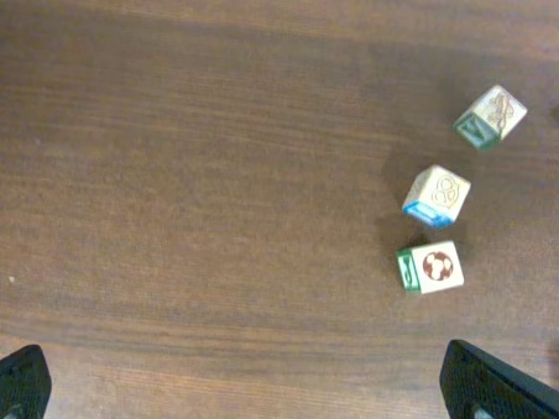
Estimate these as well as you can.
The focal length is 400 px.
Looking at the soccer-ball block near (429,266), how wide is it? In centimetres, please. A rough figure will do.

About 4 centimetres

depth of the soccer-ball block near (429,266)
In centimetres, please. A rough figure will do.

About 27 centimetres

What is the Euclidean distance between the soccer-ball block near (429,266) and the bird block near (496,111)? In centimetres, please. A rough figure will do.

About 13 centimetres

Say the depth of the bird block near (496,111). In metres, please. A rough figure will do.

About 0.29 metres

